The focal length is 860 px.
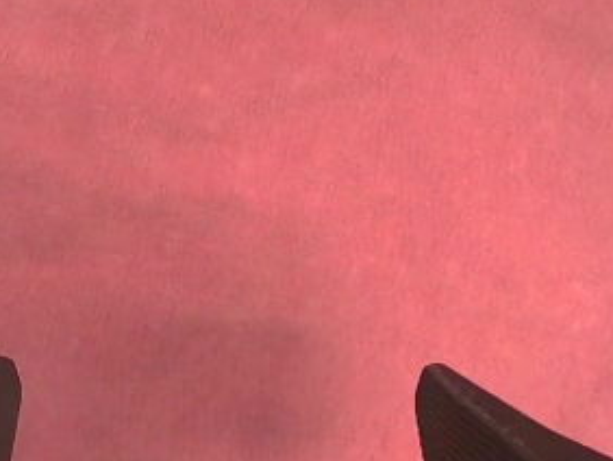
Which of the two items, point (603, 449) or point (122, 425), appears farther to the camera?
point (603, 449)

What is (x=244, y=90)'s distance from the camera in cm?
17.6

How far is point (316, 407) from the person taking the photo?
187mm

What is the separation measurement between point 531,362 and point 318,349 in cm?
5.0

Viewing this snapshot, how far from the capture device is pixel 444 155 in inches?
7.34

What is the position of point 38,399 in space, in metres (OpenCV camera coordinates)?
(-0.056, 0.035, 0.171)

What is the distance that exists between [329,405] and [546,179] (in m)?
0.068

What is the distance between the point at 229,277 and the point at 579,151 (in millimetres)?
81

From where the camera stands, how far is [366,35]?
0.181 m

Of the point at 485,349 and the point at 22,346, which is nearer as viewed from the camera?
the point at 22,346

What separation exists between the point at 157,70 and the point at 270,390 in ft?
0.234

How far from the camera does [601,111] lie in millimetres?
193

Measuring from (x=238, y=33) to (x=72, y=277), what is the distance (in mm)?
60

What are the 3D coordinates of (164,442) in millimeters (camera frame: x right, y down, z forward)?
(-31, 45, 179)

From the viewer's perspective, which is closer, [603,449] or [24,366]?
[24,366]

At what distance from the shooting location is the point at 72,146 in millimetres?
168

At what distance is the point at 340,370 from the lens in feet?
0.614

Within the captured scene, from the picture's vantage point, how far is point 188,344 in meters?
0.178

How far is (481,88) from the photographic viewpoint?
0.186 m

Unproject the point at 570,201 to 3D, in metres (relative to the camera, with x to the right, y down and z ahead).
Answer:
(0.057, -0.006, 0.193)
